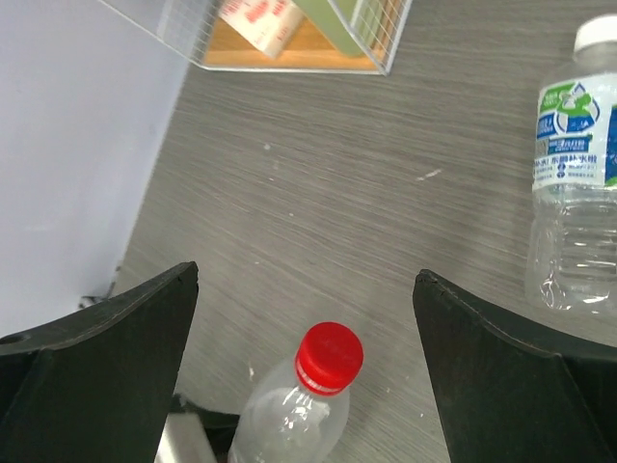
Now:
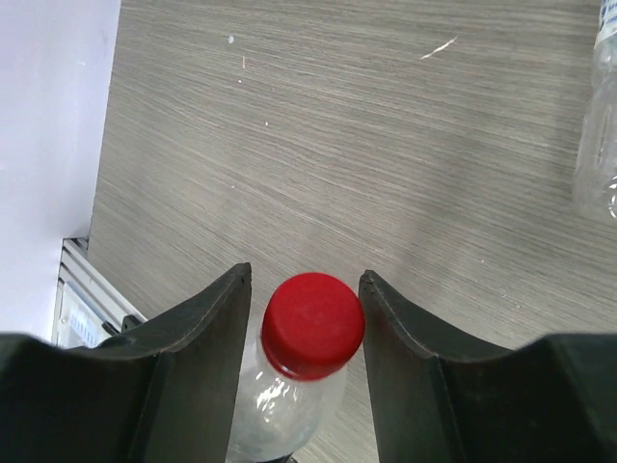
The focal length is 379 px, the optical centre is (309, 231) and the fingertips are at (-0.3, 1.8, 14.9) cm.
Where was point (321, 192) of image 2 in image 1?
[333, 273]
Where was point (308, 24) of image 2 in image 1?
[331, 144]
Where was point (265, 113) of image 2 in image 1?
[290, 206]
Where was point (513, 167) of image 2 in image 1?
[483, 265]
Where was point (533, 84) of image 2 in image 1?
[496, 207]
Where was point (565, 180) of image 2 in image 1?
[520, 278]
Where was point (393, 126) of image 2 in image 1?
[394, 227]
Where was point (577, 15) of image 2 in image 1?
[524, 165]
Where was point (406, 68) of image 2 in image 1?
[405, 185]
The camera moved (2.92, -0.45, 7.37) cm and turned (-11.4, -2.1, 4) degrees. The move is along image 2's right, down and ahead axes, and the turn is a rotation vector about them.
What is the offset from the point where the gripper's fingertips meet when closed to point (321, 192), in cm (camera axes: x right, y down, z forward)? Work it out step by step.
Match in image 1: (333, 273)
Lens distortion: small
Corrected for the turn = (333, 273) rotated by (11.4, 2.1, -4) degrees = (347, 195)
Disparity in x = 347 − 321 = 26 px
Pixels from centre = 347 − 309 = 38 px
Depth = (focal length × move right − pixels from centre × move ahead) ÷ disparity = (379 × 2.92 − 38 × 7.37) ÷ 26 = (1106.68 − 280.06) ÷ 26 = 826.62 ÷ 26 = 31.8 cm
Right of the camera = (x − centre x) × depth ÷ focal length = (321 − 309) × 31.8 ÷ 379 = 1.0 cm
Down from the camera = (y − centre y) × depth ÷ focal length = (192 − 231) × 31.8 ÷ 379 = -3.3 cm
Offset = (right, down, depth) − fingertips = (1.0, -3.3, 31.8) − (-0.3, 1.8, 14.9) = (1.3, -5.1, 16.9) cm
Between the fingers? no
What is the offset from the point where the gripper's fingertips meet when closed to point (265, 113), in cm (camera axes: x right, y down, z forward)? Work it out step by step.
Match in image 1: (290, 206)
Lens distortion: small
Corrected for the turn = (290, 206) rotated by (11.4, 2.1, -4) degrees = (299, 129)
Disparity in x = 299 − 265 = 34 px
Pixels from centre = 299 − 309 = -10 px
Depth = (focal length × move right − pixels from centre × move ahead) ÷ disparity = (379 × 2.92 − (-10) × 7.37) ÷ 34 = (1106.68 − (-73.7)) ÷ 34 = 1180.38 ÷ 34 = 34.7 cm
Right of the camera = (x − centre x) × depth ÷ focal length = (265 − 309) × 34.7 ÷ 379 = -4.0 cm
Down from the camera = (y − centre y) × depth ÷ focal length = (113 − 231) × 34.7 ÷ 379 = -10.8 cm
Offset = (right, down, depth) − fingertips = (-4.0, -10.8, 34.7) − (-0.3, 1.8, 14.9) = (-3.7, -12.6, 19.8) cm
Between the fingers? no
